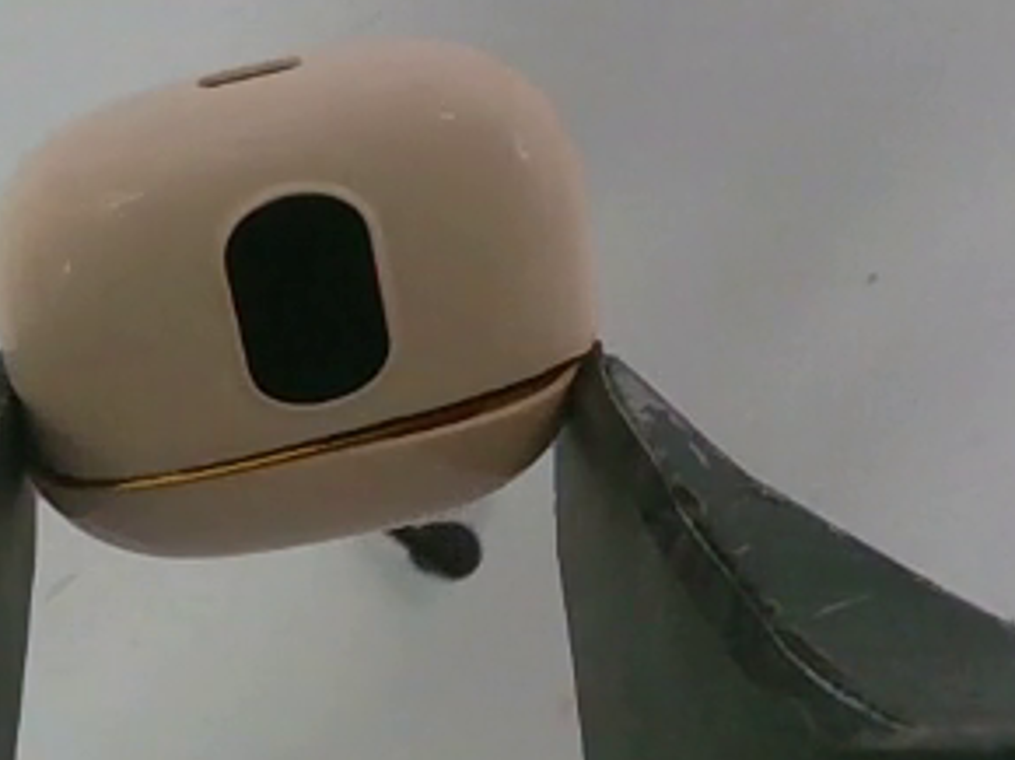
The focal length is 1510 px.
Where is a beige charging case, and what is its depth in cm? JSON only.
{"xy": [292, 292], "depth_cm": 12.5}
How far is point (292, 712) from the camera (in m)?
0.36
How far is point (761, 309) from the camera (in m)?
0.45
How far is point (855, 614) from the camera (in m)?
0.08
